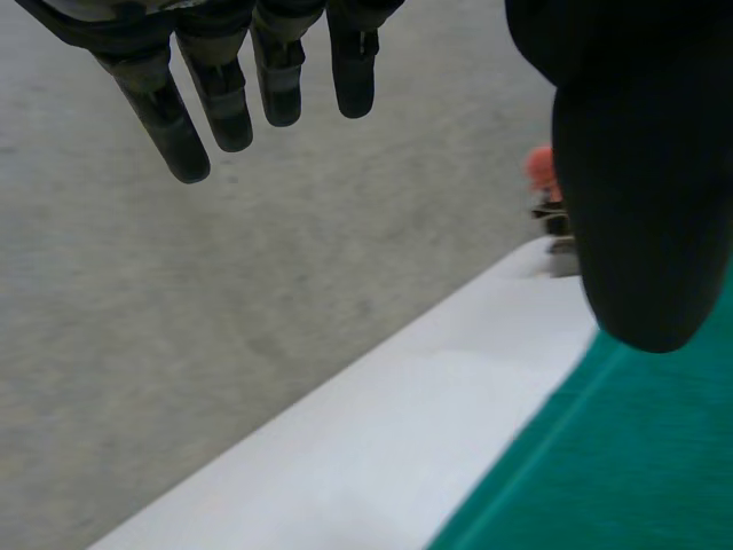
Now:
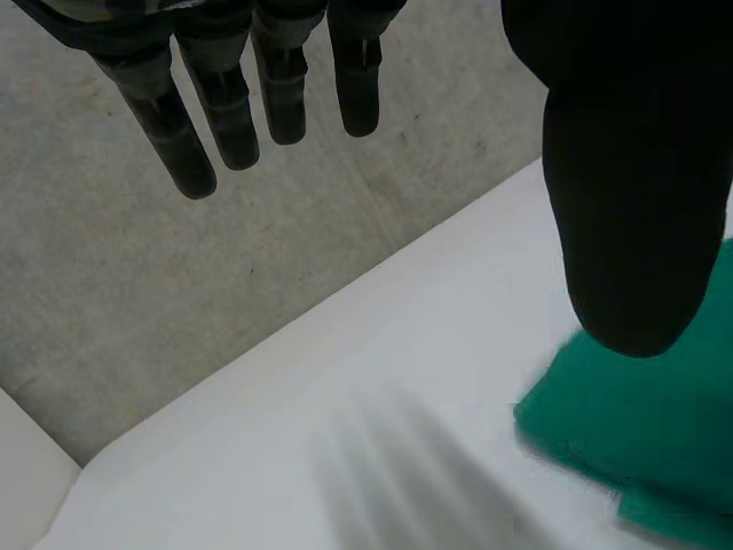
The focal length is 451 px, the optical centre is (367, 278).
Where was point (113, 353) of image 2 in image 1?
out of view
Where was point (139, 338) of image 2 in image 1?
out of view
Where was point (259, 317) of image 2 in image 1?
[111, 501]
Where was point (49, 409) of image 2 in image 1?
out of view
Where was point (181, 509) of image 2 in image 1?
out of view
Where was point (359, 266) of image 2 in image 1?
[236, 432]
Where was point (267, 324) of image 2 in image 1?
[121, 508]
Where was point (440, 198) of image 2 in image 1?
[325, 357]
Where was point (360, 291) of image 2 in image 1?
[233, 465]
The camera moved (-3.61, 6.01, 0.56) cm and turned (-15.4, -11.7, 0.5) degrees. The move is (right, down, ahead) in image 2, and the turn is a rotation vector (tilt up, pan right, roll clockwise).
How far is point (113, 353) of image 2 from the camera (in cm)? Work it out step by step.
In image 1: out of view, so can't triangulate
Estimated depth ≈ 63.7 cm
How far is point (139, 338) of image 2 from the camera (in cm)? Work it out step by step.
In image 1: out of view, so can't triangulate
Estimated depth ≈ 64.4 cm
